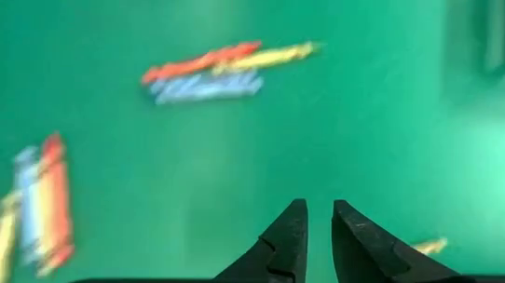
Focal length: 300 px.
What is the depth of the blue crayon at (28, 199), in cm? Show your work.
Actual size ≈ 8.3 cm
Edge pixels: (25, 148), (32, 262)
Apparent size = sqrt((32 - 25)^2 + (262 - 148)^2) = 114 px
Depth = focal length * actual size / apparent size = 300 * 8.3 / 114 = 21.8 cm
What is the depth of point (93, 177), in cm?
23.0
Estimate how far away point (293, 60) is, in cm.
26.0
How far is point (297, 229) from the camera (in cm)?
8.1
